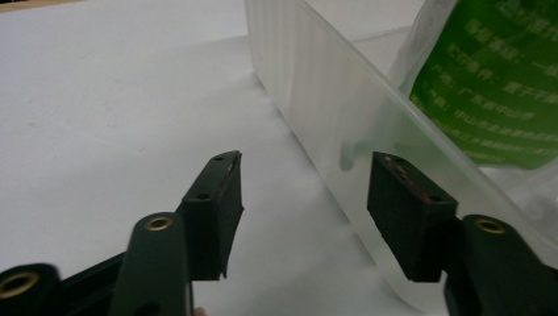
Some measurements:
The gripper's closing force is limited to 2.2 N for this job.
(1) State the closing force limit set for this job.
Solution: The closing force limit is 2.2 N.
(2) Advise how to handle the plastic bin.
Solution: Grip its thin side wall gently and lift slowly so the contents don't shift or spill.
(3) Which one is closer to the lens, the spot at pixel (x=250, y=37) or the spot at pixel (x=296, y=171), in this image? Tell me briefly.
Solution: The spot at pixel (x=296, y=171), by the look of it.
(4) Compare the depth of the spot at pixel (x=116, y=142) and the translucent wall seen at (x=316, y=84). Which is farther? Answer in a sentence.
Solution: That would be the spot at pixel (x=116, y=142).
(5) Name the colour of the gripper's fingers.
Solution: Black
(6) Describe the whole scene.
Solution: Two dark gripper fingers reach in from the bottom of the view over a white surface. On the right is a translucent plastic bin holding a green package with pale printed writing.
